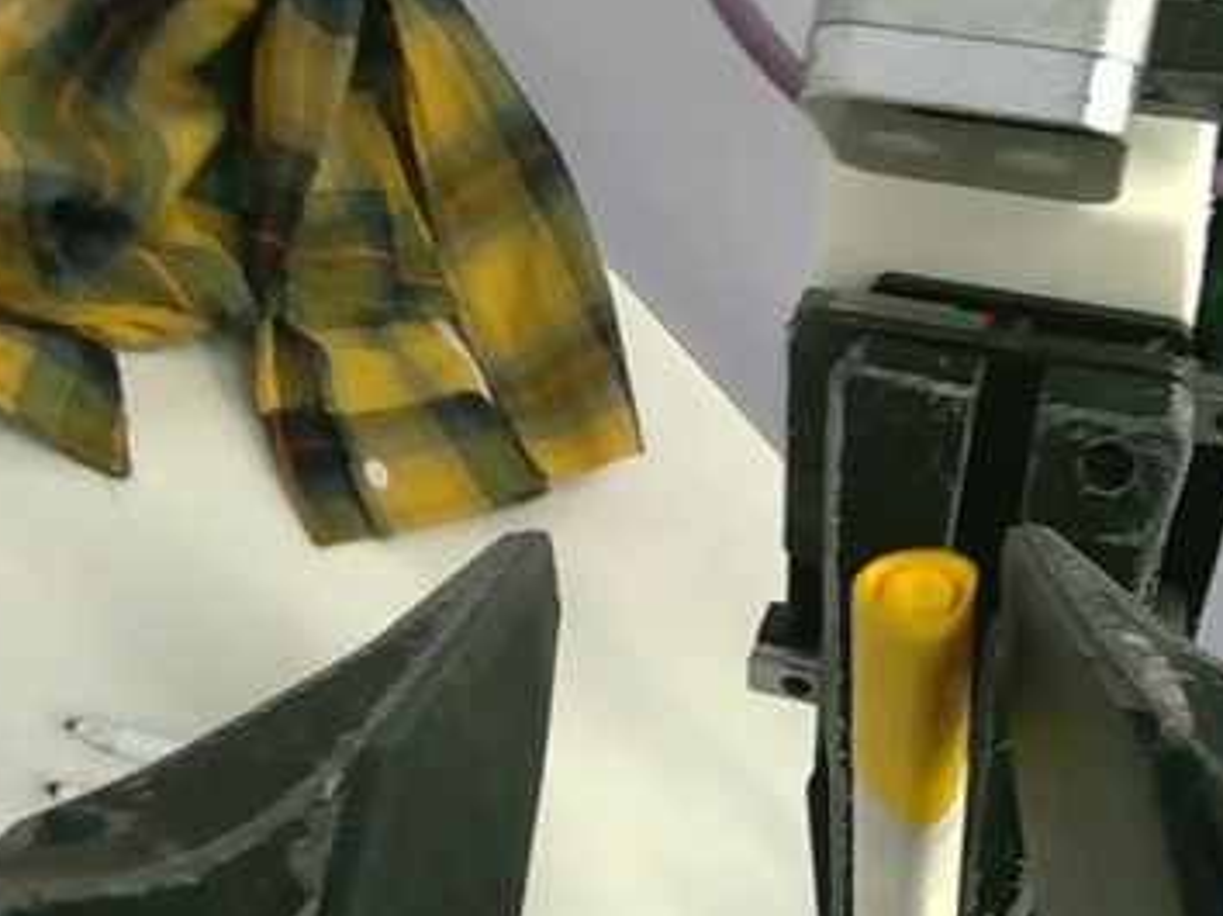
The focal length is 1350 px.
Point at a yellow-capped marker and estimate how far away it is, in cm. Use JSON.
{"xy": [906, 603], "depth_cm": 13.0}
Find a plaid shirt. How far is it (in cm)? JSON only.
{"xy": [63, 60], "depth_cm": 42.6}
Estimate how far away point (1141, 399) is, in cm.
19.0
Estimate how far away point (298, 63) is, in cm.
53.1
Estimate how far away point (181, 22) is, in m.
0.50
